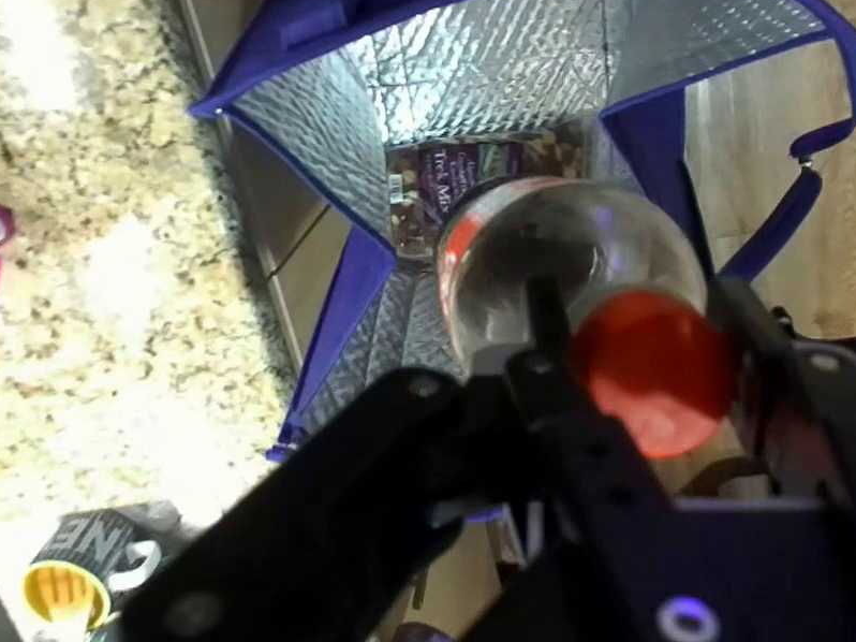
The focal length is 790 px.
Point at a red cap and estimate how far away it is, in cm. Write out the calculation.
Position in the image: (652, 359)
Opposite edges: (598, 305), (716, 428)
Size in the image = √((716 − 598)² + (428 − 305)²) = 170 px
True size ≈ 3.2 cm
Depth = focal length × true size / size in the image = 790 × 3.2 / 170 = 14.9 cm
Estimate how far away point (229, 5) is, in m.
0.715
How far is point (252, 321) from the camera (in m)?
0.607
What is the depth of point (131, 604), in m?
0.079
